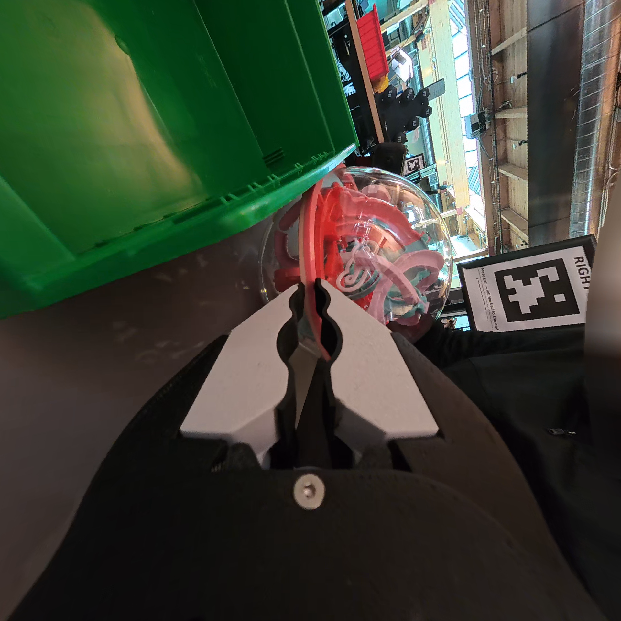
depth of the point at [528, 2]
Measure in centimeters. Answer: Approx. 273.3 cm
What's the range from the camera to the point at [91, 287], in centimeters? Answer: Approx. 6.4 cm
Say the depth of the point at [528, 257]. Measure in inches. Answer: Approx. 28.5 in
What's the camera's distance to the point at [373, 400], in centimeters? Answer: Approx. 7.1 cm
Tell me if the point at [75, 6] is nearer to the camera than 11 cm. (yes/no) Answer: No
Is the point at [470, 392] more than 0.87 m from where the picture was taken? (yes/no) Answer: No
